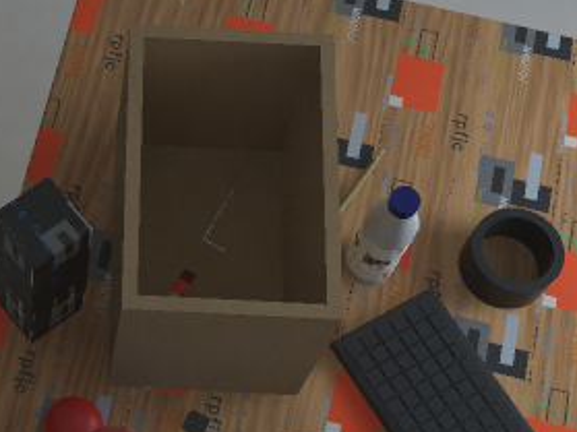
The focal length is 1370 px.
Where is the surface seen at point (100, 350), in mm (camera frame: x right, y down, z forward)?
(-196, 141, 1438)

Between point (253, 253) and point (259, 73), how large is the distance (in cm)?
20.6

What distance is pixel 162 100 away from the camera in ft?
4.80

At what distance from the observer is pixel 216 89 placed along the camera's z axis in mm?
1449

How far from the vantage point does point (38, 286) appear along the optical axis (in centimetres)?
129.7

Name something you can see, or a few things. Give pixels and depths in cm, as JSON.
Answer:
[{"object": "bottle", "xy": [383, 236], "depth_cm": 142.4}]

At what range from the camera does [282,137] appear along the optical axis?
154.6 centimetres

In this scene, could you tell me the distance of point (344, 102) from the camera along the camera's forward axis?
1.62 metres

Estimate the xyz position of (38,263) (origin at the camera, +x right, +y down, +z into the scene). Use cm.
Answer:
(-22.9, 4.2, 125.4)

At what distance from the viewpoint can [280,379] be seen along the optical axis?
1.41 m

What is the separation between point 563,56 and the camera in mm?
1696

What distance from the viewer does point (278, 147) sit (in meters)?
1.57
